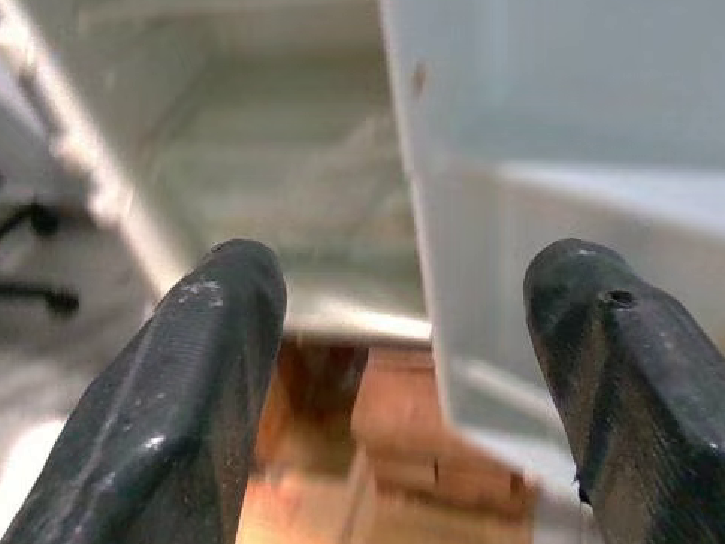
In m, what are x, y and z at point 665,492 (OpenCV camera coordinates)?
(0.032, 0.023, 0.064)

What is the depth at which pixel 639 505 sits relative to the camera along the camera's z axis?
0.07m

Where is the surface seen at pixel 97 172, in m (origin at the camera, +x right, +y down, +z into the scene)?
(-0.299, -0.112, 0.679)

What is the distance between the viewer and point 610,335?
7.3cm

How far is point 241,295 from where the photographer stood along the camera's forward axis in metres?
0.08

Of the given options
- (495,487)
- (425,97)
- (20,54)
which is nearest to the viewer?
(425,97)

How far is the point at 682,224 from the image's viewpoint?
313mm

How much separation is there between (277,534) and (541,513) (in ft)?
1.21

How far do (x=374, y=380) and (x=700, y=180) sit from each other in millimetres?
526

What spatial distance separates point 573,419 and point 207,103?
2.696ft

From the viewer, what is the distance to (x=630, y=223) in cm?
33.4

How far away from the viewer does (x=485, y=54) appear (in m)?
0.37

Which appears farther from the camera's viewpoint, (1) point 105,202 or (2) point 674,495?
(1) point 105,202

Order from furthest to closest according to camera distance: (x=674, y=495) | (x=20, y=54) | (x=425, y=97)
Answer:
(x=20, y=54), (x=425, y=97), (x=674, y=495)

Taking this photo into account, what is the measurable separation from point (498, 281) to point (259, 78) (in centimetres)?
51.2

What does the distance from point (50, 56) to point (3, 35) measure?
0.05 m

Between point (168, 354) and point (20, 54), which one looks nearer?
point (168, 354)

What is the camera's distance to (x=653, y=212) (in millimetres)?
320

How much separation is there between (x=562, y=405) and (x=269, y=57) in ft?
2.85

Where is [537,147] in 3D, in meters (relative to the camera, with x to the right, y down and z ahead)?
(0.107, -0.077, 0.368)

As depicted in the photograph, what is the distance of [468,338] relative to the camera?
0.53 m

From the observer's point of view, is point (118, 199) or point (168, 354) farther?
point (118, 199)

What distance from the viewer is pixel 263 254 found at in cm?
9.3
